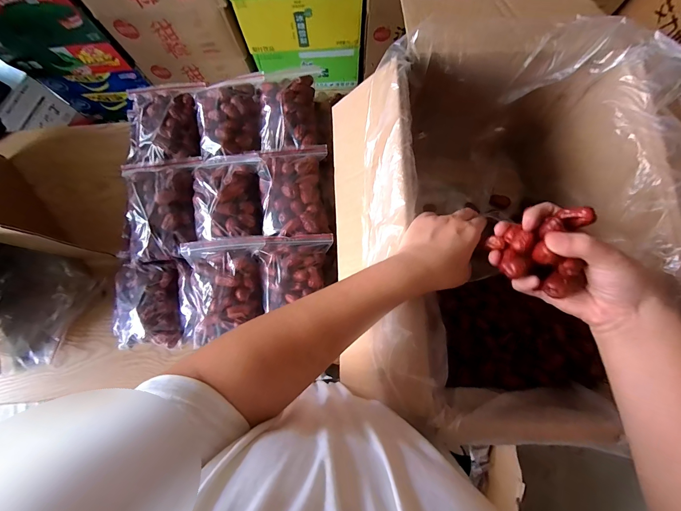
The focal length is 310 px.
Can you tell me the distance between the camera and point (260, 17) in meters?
1.023

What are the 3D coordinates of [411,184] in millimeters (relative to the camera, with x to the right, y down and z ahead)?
(86, -86, 381)

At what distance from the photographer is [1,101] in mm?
1092

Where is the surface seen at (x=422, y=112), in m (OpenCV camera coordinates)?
(0.153, -0.266, 0.584)

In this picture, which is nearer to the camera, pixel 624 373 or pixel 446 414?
pixel 624 373

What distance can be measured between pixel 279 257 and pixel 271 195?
103mm

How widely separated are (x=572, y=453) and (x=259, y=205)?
1.410m

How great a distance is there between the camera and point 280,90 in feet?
1.770

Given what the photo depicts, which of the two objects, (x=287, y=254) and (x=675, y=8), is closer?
(x=287, y=254)

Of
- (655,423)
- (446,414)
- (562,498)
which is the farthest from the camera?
(562,498)

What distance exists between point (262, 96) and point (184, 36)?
0.786 meters

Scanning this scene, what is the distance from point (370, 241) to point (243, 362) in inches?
8.64

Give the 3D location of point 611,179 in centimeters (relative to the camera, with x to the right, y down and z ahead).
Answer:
(35.5, -9.9, 41.0)

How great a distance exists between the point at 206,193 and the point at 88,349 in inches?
16.69

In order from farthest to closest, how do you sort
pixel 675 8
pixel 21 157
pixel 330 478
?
pixel 675 8 > pixel 21 157 > pixel 330 478

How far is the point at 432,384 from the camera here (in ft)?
1.109

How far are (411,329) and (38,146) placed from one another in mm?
889

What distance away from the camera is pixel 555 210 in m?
0.308

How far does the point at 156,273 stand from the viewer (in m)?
0.531

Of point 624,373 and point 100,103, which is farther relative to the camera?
point 100,103

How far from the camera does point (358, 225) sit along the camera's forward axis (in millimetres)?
429

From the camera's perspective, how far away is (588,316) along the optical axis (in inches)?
11.45

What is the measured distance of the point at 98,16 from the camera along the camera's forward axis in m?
1.005
